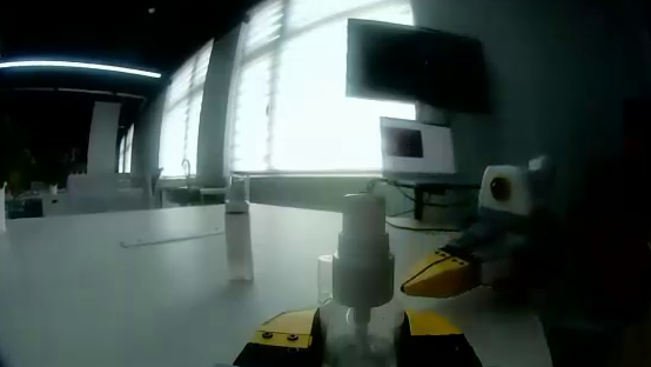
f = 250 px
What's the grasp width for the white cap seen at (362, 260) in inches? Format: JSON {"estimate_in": 0.7}
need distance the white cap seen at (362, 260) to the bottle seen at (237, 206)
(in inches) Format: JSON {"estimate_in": 8.4}
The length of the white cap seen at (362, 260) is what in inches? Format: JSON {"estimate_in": 1.5}
